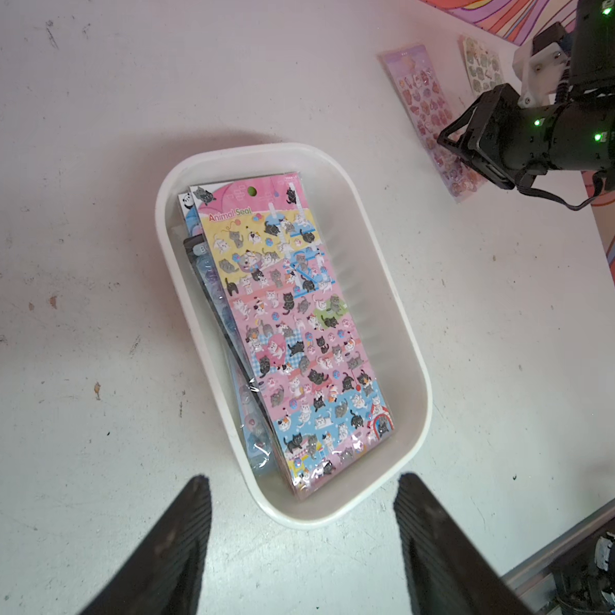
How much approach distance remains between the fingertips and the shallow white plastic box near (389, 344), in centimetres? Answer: Approx. 18.4cm.
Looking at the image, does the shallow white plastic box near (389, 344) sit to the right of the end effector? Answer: Yes.
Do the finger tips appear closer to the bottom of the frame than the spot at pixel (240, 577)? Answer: No.
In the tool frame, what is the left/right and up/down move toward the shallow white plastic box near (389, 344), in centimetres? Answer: Right 7.6cm; down 7.6cm.
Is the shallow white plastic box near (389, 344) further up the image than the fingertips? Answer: Yes.
